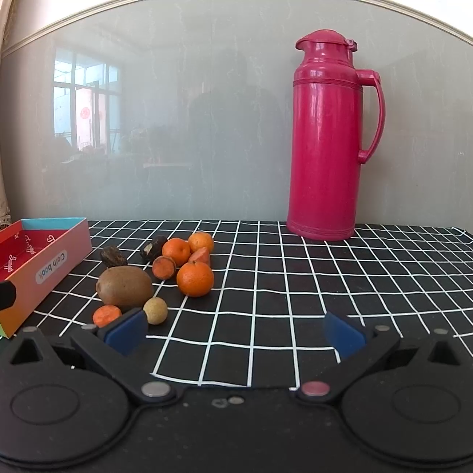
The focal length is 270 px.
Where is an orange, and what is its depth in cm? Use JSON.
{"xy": [195, 278], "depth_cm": 29.3}
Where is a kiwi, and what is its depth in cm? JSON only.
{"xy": [123, 286], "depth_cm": 25.4}
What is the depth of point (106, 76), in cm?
47.3
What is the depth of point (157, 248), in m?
0.372
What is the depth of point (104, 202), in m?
0.588
